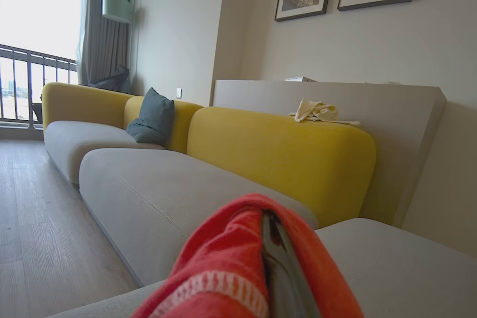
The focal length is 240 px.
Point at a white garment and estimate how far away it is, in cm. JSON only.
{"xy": [314, 111], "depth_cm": 102.5}
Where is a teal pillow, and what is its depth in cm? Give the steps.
Location: (148, 129)
Opposite edges: (142, 142), (167, 99)
Span in the image = sqrt((167 - 142)^2 + (142 - 99)^2) = 50 px
Actual span: about 31.7 cm
Distance = focal length * actual span / span in the image = 240 * 31.7 / 50 = 152.2 cm
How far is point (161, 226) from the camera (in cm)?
62.2
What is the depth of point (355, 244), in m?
0.642
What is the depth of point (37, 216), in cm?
113.1
